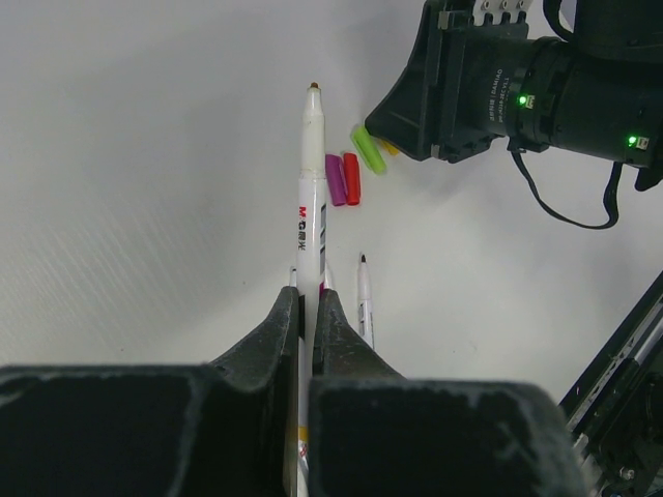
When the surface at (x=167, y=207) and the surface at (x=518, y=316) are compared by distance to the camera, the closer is the surface at (x=167, y=207).
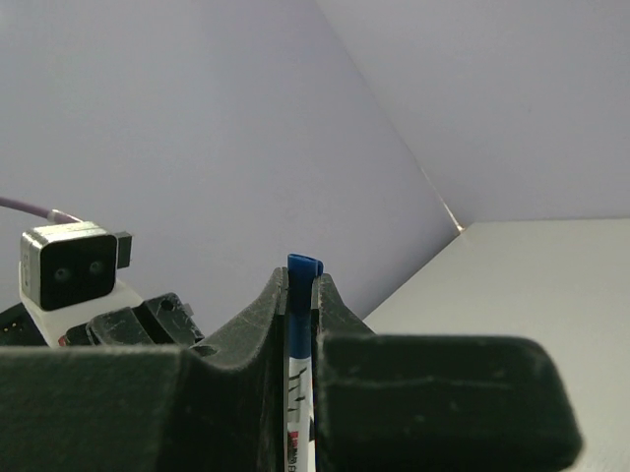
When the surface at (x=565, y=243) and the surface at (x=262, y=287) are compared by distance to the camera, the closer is the surface at (x=565, y=243).
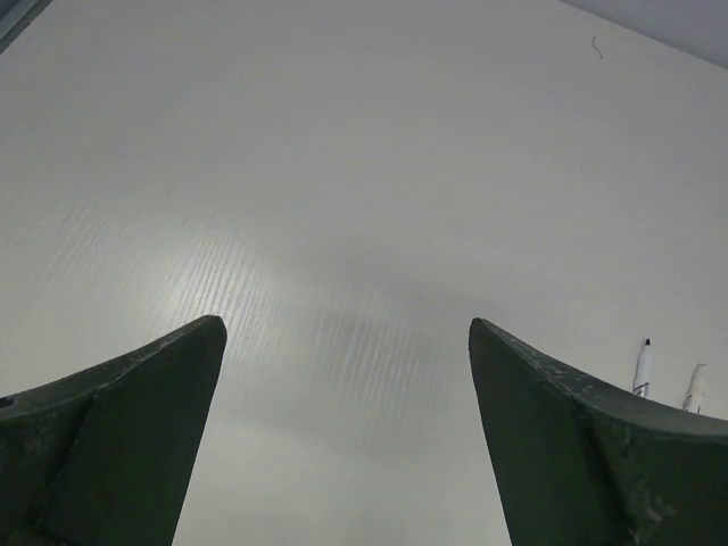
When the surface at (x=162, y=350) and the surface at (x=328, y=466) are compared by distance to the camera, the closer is the surface at (x=162, y=350).
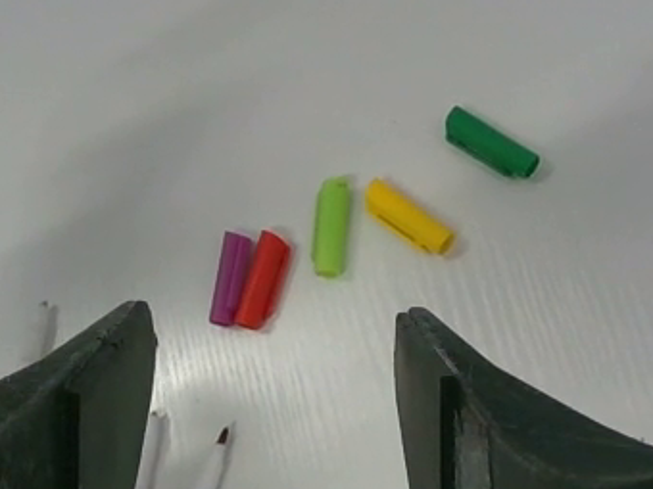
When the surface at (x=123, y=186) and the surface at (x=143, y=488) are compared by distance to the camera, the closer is the surface at (x=143, y=488).
